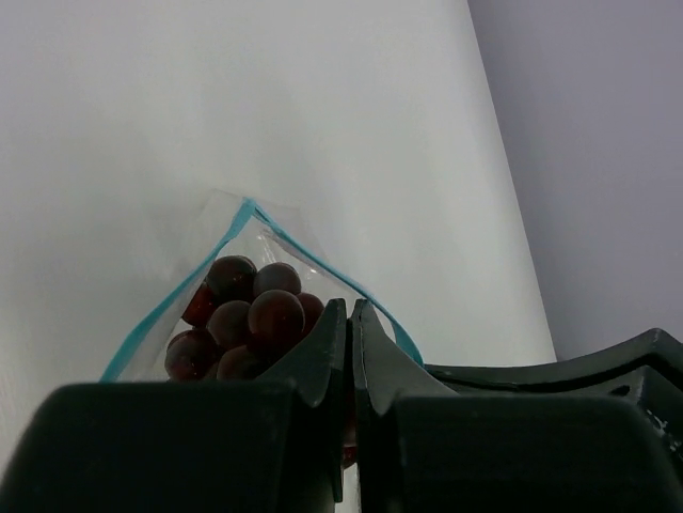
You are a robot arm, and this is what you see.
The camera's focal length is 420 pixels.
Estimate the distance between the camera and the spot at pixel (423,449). 3.1 cm
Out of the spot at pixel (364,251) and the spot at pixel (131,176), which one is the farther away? The spot at pixel (364,251)
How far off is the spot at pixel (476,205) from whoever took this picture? 48.3 cm
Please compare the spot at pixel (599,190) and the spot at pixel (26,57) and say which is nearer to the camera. The spot at pixel (26,57)
